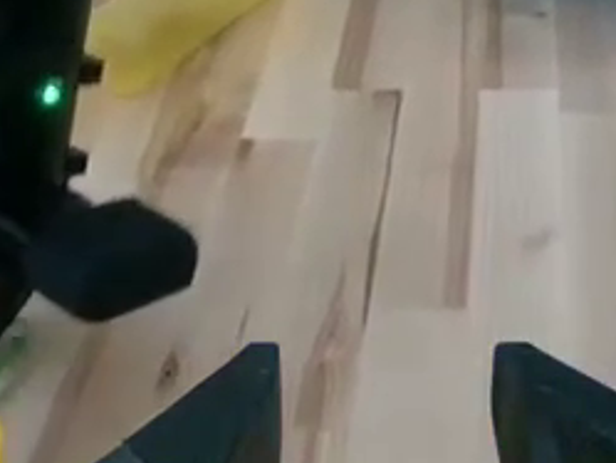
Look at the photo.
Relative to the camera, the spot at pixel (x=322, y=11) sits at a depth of 53 centimetres.
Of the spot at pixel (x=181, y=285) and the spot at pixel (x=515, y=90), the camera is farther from the spot at pixel (x=515, y=90).
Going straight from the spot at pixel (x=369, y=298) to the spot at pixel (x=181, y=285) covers 10 centimetres.
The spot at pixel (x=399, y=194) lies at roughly 41 centimetres from the camera.
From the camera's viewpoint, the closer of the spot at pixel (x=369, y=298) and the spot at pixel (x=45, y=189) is the spot at pixel (x=45, y=189).
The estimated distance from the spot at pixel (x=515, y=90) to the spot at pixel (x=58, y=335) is 28 centimetres.
